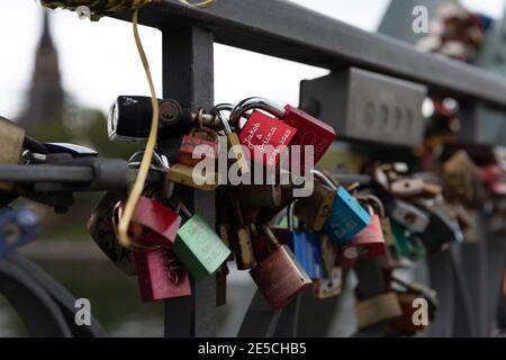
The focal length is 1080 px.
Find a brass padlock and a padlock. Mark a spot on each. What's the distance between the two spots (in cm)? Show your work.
Brass padlock: pixel (279, 273), depth ≈ 69.1 cm
Padlock: pixel (296, 123), depth ≈ 68.6 cm
Offset across the image ≈ 9.7 cm
Depth offset = 69.1 − 68.6 = 0.5 cm
Total distance = √(offset across the image² + depth offset²) = √(9.7² + 0.5²) = 9.7 cm
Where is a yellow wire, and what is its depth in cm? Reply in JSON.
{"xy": [147, 150], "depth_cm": 60.9}
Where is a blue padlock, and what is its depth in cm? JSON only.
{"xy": [343, 214], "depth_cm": 73.5}
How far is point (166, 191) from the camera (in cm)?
65.8
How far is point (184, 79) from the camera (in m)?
0.697
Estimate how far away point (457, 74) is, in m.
1.050
